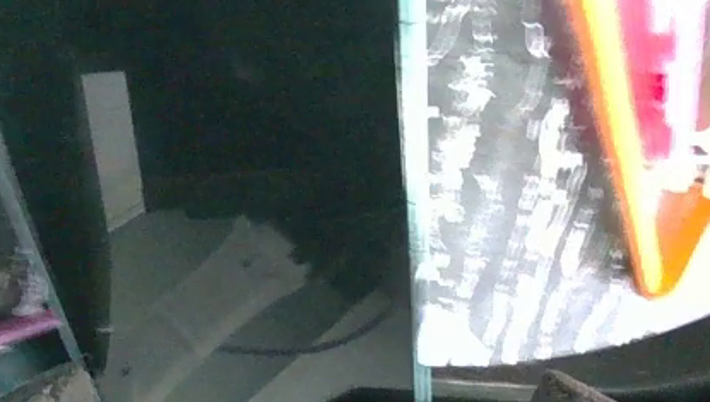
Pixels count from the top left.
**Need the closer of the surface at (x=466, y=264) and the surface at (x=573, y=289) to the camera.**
surface at (x=466, y=264)

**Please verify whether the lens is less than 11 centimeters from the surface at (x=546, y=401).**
Nope

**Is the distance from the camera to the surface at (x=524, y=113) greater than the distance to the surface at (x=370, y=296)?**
Yep

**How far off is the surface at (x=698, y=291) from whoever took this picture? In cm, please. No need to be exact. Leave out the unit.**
58

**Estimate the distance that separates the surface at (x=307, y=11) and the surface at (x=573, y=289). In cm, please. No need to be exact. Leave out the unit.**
43

